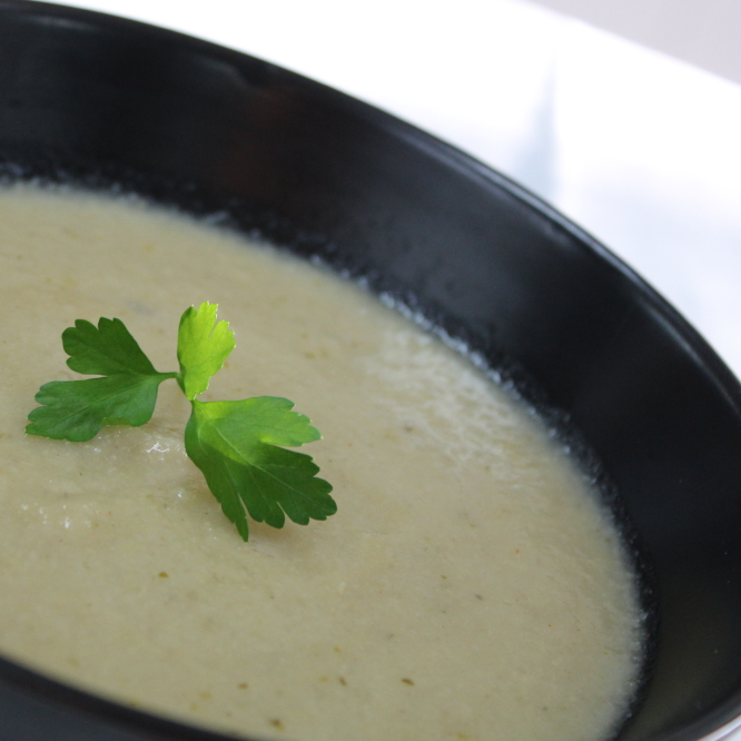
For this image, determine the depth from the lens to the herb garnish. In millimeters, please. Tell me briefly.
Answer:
Close to 249 mm.
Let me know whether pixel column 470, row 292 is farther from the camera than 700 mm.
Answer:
No
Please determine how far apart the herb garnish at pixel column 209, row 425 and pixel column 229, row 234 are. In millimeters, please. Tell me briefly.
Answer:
Roughly 83 mm.
